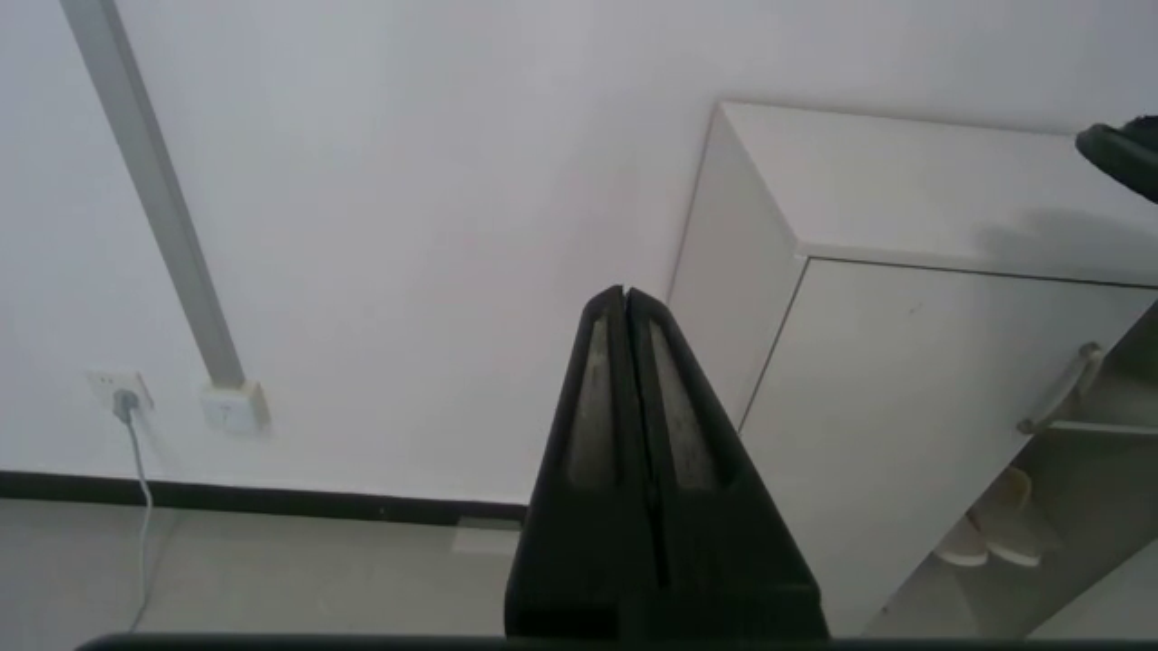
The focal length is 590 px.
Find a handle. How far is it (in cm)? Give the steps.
Pixel: (1091, 355)
Edge pixels: (1030, 435), (1102, 349)
Apparent size = √((1102 - 1030)² + (435 - 349)²) = 112 px
Actual size ≈ 9.2 cm
Distance = focal length · actual size / apparent size = 590 · 9.2 / 112 = 48.5 cm
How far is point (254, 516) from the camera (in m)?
1.028
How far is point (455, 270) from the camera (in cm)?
74.7
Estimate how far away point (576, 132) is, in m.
0.649
